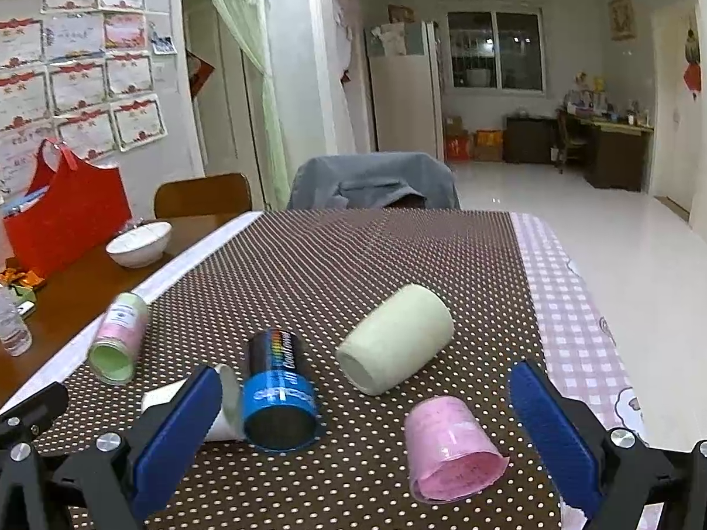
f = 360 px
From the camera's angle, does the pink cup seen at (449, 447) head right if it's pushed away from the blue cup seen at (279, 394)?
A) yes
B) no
A
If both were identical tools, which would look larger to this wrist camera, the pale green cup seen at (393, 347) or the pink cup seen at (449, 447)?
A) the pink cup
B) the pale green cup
A
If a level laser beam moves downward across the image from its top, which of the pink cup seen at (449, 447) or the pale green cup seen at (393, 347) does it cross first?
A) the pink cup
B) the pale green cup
B
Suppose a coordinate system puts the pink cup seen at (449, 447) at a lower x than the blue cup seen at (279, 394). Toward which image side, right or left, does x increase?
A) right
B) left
B
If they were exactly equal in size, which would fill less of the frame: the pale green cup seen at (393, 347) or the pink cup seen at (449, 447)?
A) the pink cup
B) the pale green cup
B
